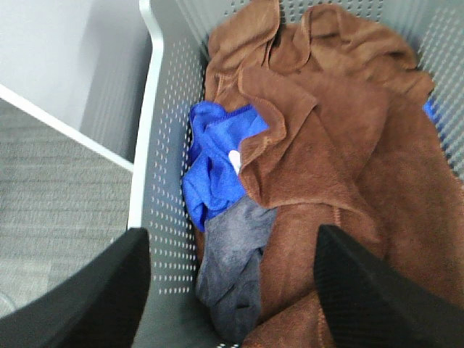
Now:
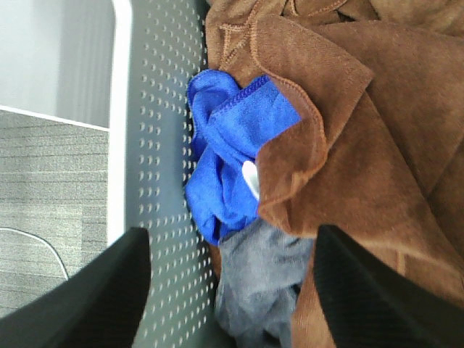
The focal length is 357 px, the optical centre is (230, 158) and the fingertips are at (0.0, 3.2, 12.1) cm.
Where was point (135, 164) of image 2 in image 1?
[153, 155]
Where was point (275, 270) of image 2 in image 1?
[248, 235]
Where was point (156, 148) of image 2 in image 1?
[166, 151]
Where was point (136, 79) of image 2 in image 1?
[160, 95]
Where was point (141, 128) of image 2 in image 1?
[158, 132]
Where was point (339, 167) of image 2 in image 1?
[295, 157]
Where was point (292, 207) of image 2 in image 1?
[262, 184]
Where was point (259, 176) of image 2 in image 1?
[242, 151]
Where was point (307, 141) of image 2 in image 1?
[273, 134]
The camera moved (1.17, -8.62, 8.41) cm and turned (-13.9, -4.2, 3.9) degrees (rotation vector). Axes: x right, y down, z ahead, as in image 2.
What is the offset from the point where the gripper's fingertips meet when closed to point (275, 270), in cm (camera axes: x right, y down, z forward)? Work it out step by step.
Match in image 1: (248, 235)
Lens distortion: small
Without the rotation = (248, 235) rotated by (13.9, 4.2, -3.9) degrees = (276, 145)
Parallax in y = 145 − 270 = -125 px
Pixels from centre = 145 − 158 = -13 px
Depth = (focal length × move down − pixels from centre × move ahead) ÷ parallax = (357 × (-8.62) − (-13) × 8.41) ÷ (-125) = (-3077.34 − (-109.33)) ÷ (-125) = -2968.01 ÷ (-125) = 23.7 cm
Right of the camera = (x − centre x) × depth ÷ focal length = (275 − 230) × 23.7 ÷ 357 = 3.0 cm
Down from the camera = (y − centre y) × depth ÷ focal length = (270 − 158) × 23.7 ÷ 357 = 7.4 cm
From the fingertips = (right, down, depth) − fingertips = (3.0, 7.4, 23.7) − (0.0, 3.2, 12.1) = (3.0, 4.2, 11.6) cm
Is that point where the fingertips would close? no
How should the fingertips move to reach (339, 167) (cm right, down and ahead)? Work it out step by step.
Match in image 1: (295, 157)
Lens distortion: small
Without the rotation = (295, 157) rotated by (13.9, 4.2, -3.9) degrees = (322, 62)
Parallax in y = 62 − 167 = -105 px
Pixels from centre = 62 − 158 = -96 px
Depth = (focal length × move down − pixels from centre × move ahead) ÷ parallax = (357 × (-8.62) − (-96) × 8.41) ÷ (-105) = (-3077.34 − (-807.36)) ÷ (-105) = -2269.98 ÷ (-105) = 21.6 cm
Right of the camera = (x − centre x) × depth ÷ focal length = (339 − 230) × 21.6 ÷ 357 = 6.6 cm
Down from the camera = (y − centre y) × depth ÷ focal length = (167 − 158) × 21.6 ÷ 357 = 0.5 cm
From the fingertips = (right, down, depth) − fingertips = (6.6, 0.5, 21.6) − (0.0, 3.2, 12.1) = (6.6, -2.7, 9.5) cm
Is that point where the fingertips would close? no
